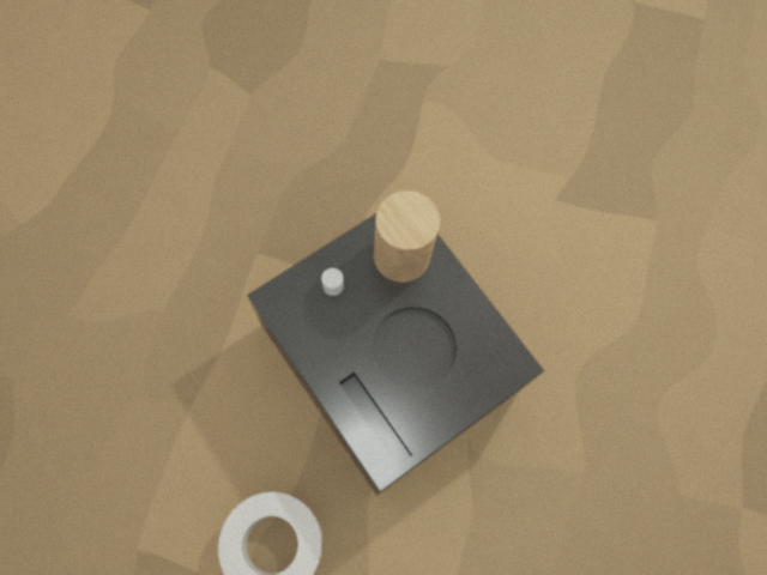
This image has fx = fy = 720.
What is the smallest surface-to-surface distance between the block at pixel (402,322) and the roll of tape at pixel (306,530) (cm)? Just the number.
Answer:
3.7
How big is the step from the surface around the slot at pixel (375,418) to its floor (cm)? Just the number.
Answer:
1.3
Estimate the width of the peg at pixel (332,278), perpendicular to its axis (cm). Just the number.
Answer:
1.1
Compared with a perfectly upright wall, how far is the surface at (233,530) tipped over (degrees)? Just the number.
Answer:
90
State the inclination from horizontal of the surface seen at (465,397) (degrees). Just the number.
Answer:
0
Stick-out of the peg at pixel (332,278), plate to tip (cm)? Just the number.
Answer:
1.3
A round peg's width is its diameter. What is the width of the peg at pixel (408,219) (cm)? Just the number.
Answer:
3.2
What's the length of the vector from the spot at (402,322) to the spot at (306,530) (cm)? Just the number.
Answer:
13.1
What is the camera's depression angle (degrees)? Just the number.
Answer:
72
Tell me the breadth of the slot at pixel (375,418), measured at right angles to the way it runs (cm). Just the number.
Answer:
1.0
